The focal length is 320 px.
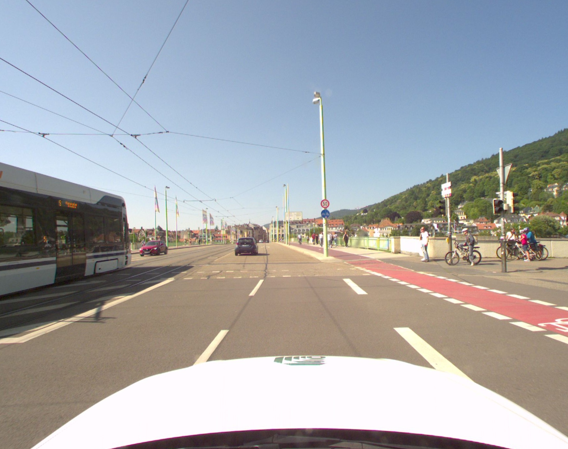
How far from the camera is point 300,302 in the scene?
713 cm

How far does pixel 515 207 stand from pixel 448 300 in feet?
24.6

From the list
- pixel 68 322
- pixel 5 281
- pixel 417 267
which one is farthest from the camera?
pixel 417 267

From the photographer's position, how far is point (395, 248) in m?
20.6

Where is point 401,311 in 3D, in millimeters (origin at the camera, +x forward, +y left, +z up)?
(6153, -2349, -1713)

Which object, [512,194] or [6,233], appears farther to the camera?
[512,194]

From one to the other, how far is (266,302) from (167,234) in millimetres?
52452

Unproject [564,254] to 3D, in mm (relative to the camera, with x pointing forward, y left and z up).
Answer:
(17529, -16155, -1705)

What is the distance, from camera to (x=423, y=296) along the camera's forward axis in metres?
7.59

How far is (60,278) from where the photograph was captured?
35.2 feet

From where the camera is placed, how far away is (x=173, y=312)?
6377mm

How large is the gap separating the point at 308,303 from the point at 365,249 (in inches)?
724

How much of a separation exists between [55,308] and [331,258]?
48.1ft

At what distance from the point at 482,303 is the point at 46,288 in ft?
40.6

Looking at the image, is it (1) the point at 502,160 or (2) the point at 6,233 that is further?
(1) the point at 502,160

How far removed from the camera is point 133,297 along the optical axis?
820 centimetres

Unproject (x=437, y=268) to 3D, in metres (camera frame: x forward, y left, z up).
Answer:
(13.25, -6.59, -1.87)

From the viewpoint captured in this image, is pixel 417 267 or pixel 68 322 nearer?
pixel 68 322

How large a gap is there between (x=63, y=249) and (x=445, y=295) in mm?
11756

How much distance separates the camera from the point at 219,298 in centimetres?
781

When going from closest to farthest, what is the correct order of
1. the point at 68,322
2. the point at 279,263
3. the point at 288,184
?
the point at 68,322
the point at 279,263
the point at 288,184

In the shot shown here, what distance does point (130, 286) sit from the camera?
33.2 ft

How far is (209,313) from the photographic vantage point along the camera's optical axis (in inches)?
249
